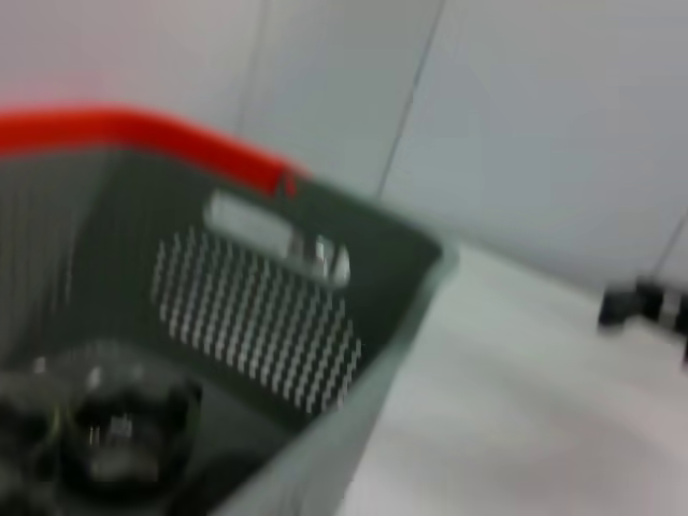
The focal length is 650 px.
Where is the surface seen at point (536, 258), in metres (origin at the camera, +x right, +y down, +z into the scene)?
(0.283, -0.006, 0.931)

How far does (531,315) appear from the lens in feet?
2.483

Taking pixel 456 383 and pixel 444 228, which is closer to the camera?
pixel 456 383

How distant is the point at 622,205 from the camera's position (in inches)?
34.06

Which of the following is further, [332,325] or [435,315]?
[435,315]

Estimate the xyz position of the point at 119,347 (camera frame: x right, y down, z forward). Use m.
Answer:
(-0.165, 0.065, 0.500)

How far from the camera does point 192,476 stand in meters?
0.410

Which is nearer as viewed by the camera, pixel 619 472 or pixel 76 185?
pixel 76 185

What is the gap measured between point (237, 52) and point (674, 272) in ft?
2.116

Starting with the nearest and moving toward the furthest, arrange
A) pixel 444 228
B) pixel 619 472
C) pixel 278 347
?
pixel 278 347
pixel 619 472
pixel 444 228

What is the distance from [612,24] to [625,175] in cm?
18.8

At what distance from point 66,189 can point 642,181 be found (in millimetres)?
709

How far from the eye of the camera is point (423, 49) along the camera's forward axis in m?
0.896

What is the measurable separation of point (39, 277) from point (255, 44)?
266 mm

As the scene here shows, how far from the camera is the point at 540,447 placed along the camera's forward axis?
53.3 cm

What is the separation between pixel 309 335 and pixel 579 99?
1.899ft

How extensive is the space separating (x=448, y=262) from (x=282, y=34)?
34.4 centimetres

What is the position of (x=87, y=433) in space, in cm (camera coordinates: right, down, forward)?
(-14.3, 9.8, 37.9)

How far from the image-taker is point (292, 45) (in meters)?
0.615

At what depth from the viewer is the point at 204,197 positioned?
1.462 ft

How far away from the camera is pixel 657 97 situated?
809 millimetres

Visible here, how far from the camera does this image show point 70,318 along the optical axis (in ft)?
1.552

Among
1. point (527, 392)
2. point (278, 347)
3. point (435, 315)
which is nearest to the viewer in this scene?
point (278, 347)
